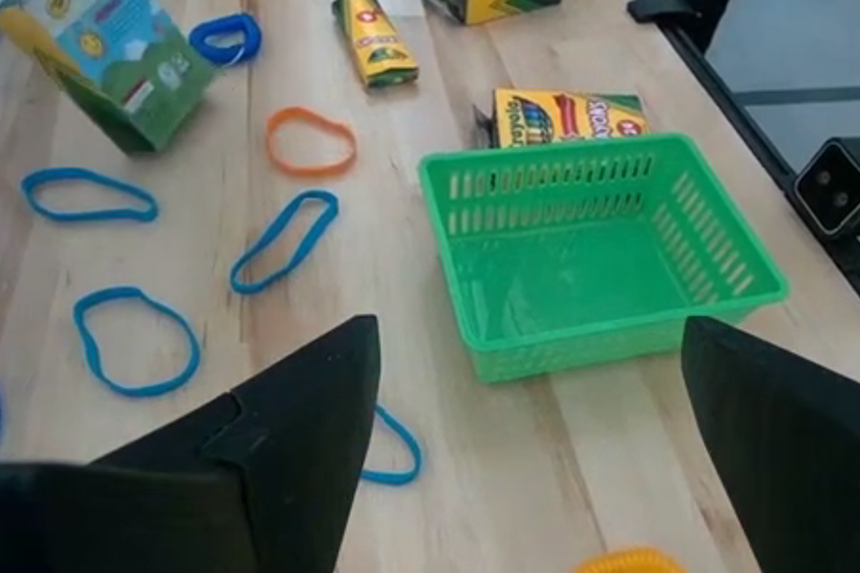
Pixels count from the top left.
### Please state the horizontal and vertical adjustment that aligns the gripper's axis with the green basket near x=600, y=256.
Right: 5.7 cm, down: 7.2 cm

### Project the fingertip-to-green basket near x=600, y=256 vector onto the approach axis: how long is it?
23.1 cm

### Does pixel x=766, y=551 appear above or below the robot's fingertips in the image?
Below

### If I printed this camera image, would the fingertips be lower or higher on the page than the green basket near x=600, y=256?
Lower

